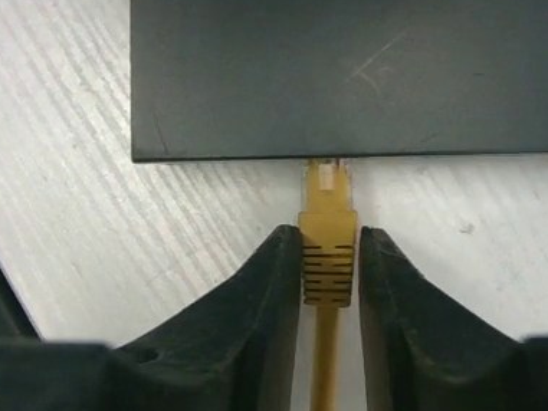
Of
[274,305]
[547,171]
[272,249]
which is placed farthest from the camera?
[547,171]

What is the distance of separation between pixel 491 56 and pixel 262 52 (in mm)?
50

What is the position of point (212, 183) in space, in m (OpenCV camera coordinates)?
(-0.015, -0.006, 0.160)

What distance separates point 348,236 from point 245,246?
33 mm

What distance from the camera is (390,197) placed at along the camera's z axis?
6.13 inches

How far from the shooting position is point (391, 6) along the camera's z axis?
0.131 metres

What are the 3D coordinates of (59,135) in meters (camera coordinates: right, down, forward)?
(-0.054, -0.018, 0.164)

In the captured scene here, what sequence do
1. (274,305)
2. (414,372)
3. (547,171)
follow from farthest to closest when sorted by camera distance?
(547,171) → (274,305) → (414,372)

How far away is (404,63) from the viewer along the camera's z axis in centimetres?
13.1

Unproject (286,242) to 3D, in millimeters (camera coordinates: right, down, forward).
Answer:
(3, 7, 129)

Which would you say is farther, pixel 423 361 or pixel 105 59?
pixel 105 59

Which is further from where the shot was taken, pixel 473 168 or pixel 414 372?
pixel 473 168

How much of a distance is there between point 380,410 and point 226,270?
0.193 feet

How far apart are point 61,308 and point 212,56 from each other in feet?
0.247

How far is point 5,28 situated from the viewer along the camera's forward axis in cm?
16.5

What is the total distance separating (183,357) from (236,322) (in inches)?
0.59

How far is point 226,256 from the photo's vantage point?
6.33 inches

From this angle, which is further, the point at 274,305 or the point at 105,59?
the point at 105,59

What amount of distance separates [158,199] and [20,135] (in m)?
0.039

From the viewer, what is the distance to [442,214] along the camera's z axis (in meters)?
0.155

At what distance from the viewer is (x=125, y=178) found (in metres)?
0.163

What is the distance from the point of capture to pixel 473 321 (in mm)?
88

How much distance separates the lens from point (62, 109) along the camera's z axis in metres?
0.164
